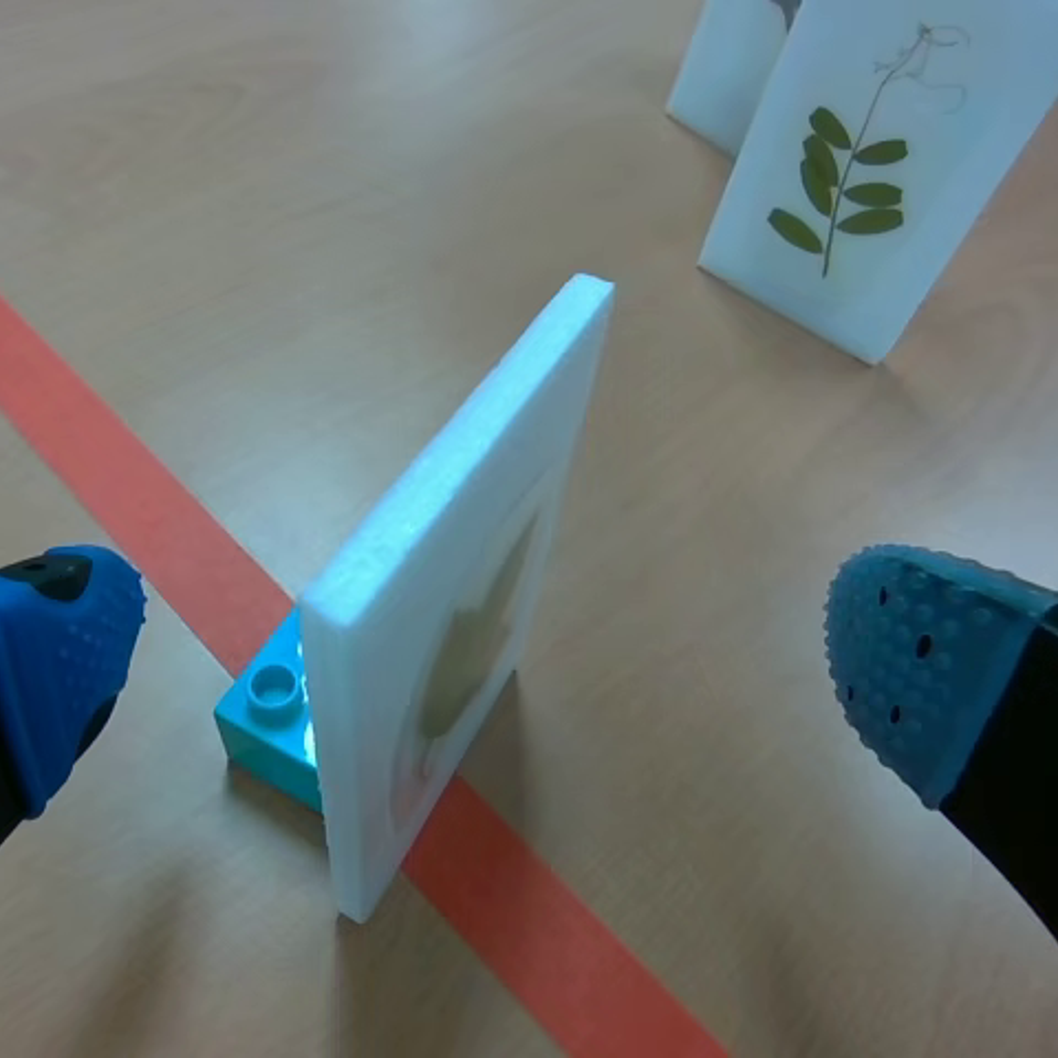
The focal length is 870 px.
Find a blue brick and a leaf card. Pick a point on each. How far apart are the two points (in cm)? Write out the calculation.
Blue brick: pixel (270, 724), depth ≈ 14.1 cm
Leaf card: pixel (466, 594), depth ≈ 10.6 cm
Offset in the image plane ≈ 3.8 cm
Depth offset = 14.1 − 10.6 = 3.5 cm
Total distance = √(offset in the image plane² + depth offset²) = √(3.8² + 3.5²) = 5.2 cm
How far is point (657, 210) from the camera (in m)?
0.271
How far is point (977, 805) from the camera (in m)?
0.089
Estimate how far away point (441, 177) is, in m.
0.268
